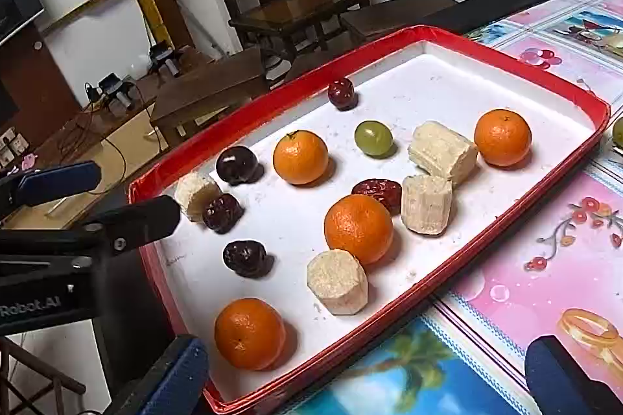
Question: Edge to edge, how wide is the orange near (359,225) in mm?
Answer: Approximately 36 millimeters

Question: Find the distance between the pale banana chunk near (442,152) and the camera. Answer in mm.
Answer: Approximately 226 millimeters

